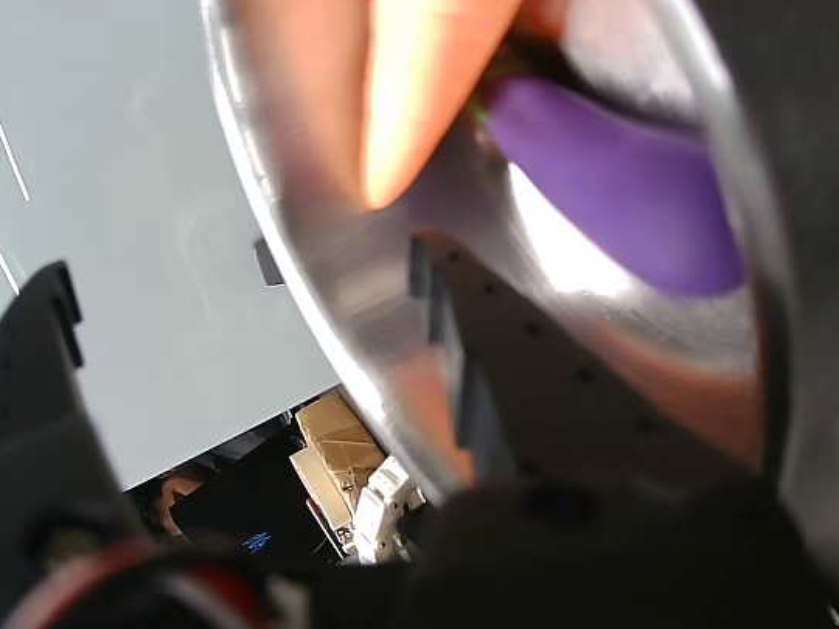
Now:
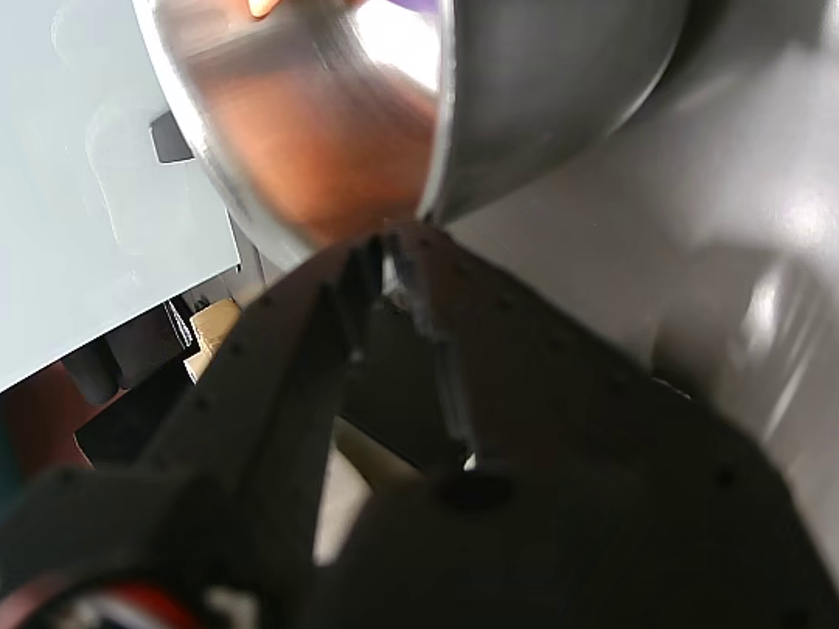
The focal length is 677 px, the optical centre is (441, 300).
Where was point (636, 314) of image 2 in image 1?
[833, 542]
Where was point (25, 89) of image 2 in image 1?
[162, 210]
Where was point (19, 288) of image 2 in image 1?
[163, 407]
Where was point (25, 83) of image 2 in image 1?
[162, 203]
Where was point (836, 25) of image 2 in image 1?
out of view
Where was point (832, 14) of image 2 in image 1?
out of view
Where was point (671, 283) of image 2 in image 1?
out of view
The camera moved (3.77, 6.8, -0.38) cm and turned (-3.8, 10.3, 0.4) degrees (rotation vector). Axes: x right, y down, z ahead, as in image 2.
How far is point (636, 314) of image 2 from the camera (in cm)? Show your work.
In image 1: (833, 542)
Lens distortion: too large to triangulate
Estimated depth ≈ 22.4 cm
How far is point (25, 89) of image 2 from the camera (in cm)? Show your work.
In image 1: (162, 210)
Lens distortion: too large to triangulate
Estimated depth ≈ 39.9 cm
